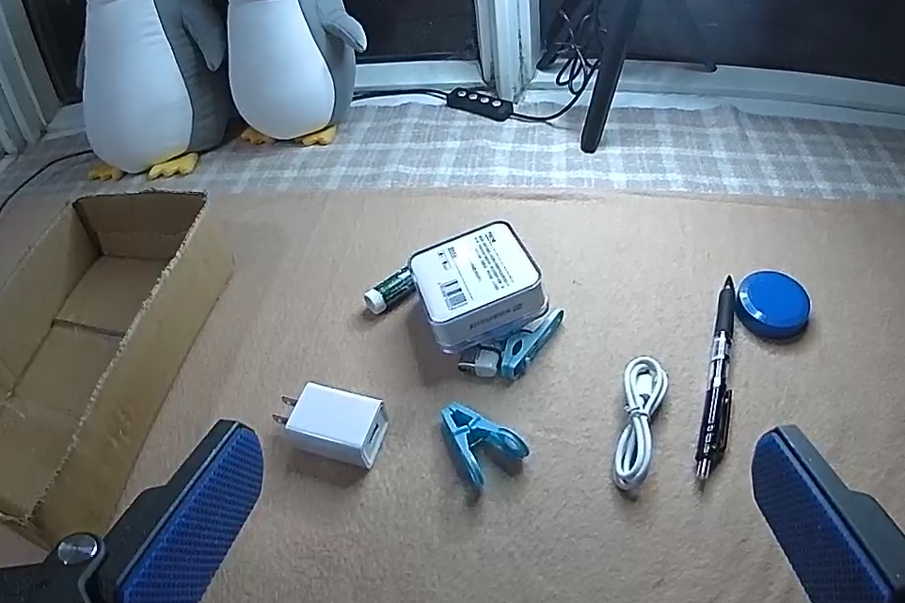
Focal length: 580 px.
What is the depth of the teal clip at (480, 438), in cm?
30.9
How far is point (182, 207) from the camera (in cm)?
38.7
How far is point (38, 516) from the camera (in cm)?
19.9
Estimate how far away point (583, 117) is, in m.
0.549
